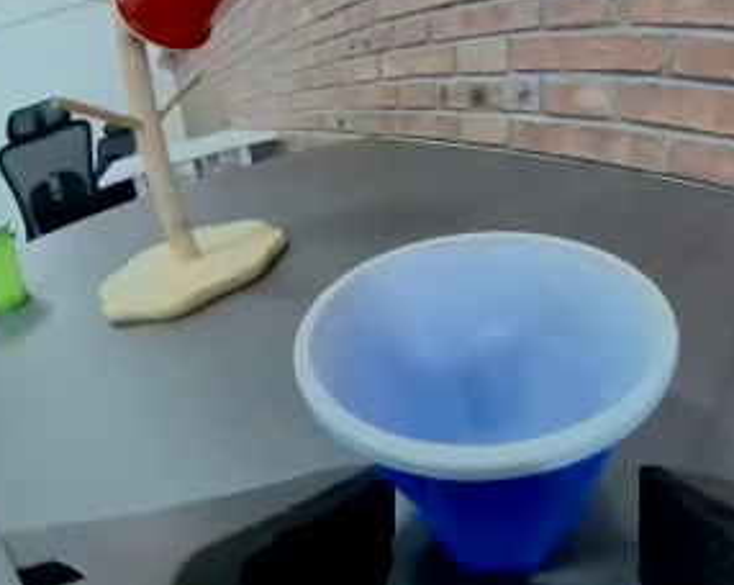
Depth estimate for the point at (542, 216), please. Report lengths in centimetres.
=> 31.4 cm.
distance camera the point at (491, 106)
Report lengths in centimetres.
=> 57.6 cm.
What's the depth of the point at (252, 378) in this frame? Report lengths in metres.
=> 0.206 m.
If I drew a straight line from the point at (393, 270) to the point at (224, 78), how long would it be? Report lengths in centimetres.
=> 227.1 cm.
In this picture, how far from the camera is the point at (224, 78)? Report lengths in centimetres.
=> 193.9 cm.
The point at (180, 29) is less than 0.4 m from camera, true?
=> Yes.
